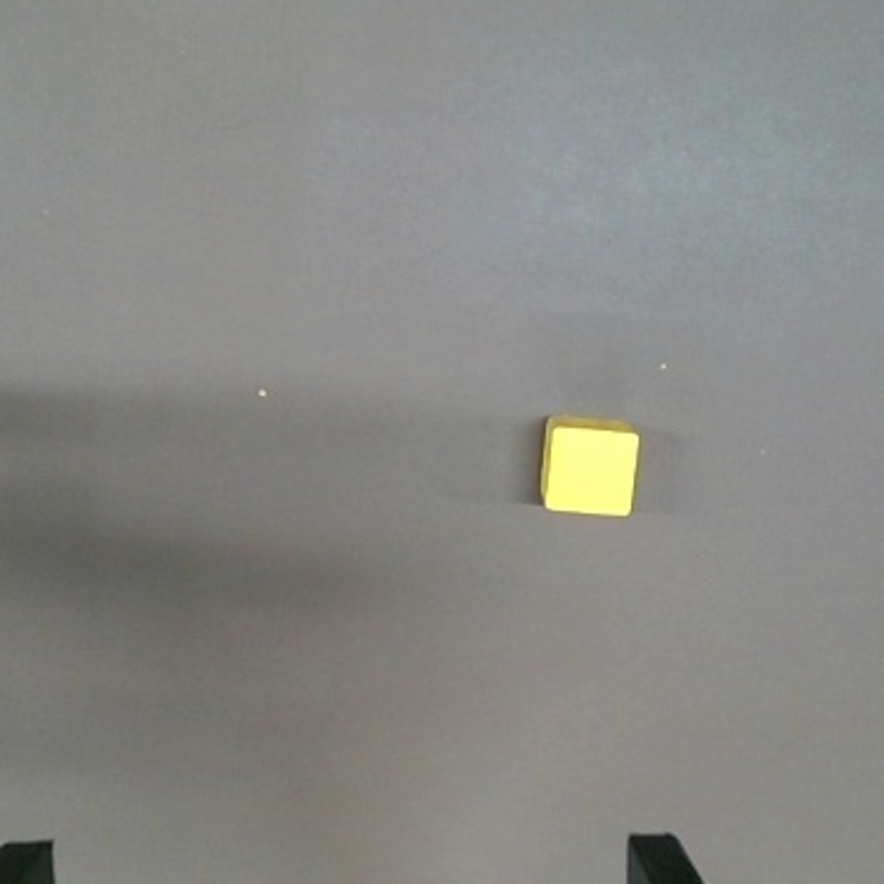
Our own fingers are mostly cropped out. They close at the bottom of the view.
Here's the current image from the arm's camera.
Q1. For alignment with the yellow block at (592, 454), would you move the gripper left or right?
(A) right
(B) left
A1. A

Q2. Does the TCP fall short of the yellow block at (592, 454) after 20 centimeters along its heading?
(A) No
(B) Yes
A2. B

